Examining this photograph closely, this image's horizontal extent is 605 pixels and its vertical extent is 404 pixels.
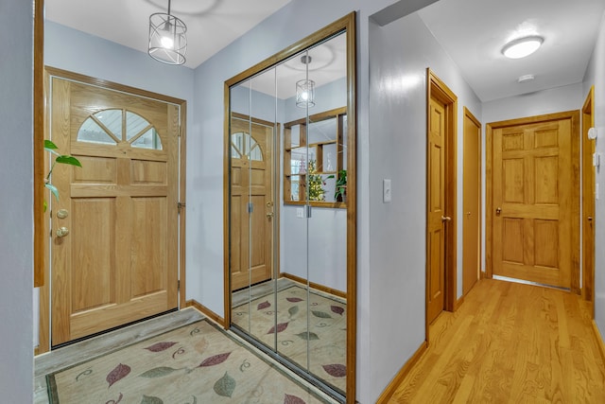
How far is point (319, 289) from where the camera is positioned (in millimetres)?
1784

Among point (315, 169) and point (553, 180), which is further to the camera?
point (553, 180)

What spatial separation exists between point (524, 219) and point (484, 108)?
1602 millimetres

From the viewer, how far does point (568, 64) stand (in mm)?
2732

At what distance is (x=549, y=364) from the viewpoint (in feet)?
6.38

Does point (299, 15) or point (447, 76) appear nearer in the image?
point (299, 15)

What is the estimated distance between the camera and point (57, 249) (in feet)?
6.91

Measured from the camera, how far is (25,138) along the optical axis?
503 mm

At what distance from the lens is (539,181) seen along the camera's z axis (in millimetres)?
3553

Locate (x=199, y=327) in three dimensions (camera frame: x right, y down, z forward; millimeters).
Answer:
(-893, 1095, 2412)

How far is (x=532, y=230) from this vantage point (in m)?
3.64

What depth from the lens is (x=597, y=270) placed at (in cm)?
230

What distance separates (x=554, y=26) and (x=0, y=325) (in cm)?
330

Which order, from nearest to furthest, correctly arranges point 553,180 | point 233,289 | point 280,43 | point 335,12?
1. point 335,12
2. point 280,43
3. point 233,289
4. point 553,180

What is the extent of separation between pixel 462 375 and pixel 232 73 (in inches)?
112

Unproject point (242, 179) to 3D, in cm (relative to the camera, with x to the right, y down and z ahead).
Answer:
(-50, -19, 229)

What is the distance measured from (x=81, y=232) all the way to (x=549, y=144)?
5.13m

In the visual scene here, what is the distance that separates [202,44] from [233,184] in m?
1.24

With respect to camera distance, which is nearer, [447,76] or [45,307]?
[45,307]

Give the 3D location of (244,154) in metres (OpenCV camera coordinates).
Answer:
(-0.48, -0.39, 2.28)

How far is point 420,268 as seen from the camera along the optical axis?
6.73ft

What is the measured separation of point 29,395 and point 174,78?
2784mm

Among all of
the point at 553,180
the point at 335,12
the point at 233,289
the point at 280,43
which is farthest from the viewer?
the point at 553,180
